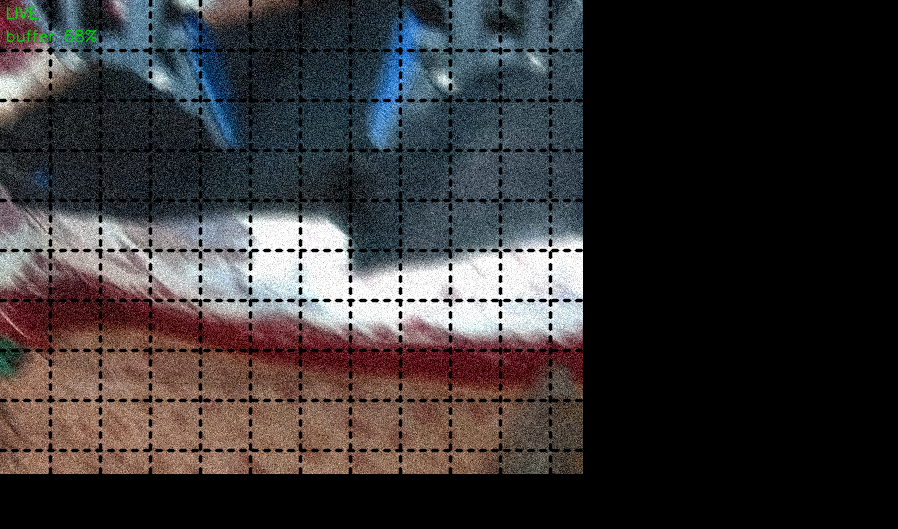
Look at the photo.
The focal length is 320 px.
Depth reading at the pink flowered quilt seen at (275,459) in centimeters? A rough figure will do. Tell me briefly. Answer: 36 cm or so.
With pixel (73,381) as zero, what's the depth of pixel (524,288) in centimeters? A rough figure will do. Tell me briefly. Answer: Just about -23 cm.
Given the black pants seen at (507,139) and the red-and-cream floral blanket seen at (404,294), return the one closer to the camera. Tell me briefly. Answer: The black pants, I think.
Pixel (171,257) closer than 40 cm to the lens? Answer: yes
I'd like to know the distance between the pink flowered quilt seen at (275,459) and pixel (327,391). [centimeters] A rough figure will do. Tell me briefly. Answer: It's about 13 cm.
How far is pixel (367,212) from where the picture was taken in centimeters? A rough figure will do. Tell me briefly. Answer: Close to 17 cm.
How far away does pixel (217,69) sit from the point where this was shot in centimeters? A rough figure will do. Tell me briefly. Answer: I'd say 9 cm.
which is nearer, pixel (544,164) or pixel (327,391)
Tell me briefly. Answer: That's pixel (544,164).
